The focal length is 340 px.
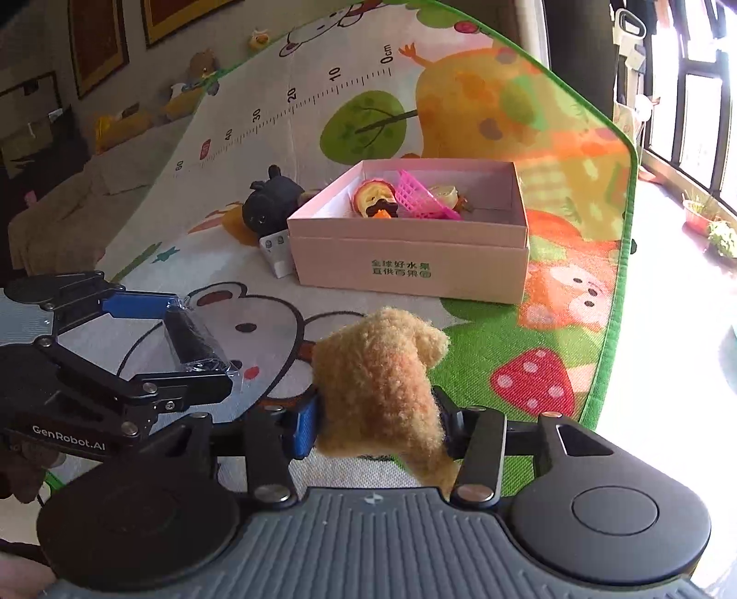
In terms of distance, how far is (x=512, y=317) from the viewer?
0.822ft

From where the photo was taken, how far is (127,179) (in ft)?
4.597

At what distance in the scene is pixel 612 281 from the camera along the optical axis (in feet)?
0.883

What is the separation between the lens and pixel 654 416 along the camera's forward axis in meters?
0.157

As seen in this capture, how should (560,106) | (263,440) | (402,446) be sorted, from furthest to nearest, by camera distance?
(560,106) → (402,446) → (263,440)

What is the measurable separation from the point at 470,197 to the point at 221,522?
0.415 m

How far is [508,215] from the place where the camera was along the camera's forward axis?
1.228 feet

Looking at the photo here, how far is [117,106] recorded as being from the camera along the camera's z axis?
1.346 meters

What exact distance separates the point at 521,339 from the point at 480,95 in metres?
0.410

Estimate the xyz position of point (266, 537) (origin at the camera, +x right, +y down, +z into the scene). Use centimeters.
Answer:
(-1.7, 3.6, 4.4)

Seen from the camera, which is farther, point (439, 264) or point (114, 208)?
point (114, 208)

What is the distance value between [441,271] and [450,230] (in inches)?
1.38

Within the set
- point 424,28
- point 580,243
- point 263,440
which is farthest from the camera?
point 424,28

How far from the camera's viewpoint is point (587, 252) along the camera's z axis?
31.3 cm

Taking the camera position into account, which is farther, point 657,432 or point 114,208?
point 114,208

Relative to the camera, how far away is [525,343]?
227 mm

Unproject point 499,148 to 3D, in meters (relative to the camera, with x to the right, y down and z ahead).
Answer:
(0.180, -0.234, 0.433)

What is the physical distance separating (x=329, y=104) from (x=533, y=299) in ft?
1.615

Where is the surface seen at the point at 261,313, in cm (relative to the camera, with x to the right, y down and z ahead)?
(-9.9, 0.2, 29.4)

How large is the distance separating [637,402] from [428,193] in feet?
0.905

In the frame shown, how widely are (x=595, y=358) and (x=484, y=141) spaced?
1.204ft

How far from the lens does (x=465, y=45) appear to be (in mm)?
428

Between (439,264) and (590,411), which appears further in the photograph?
(439,264)
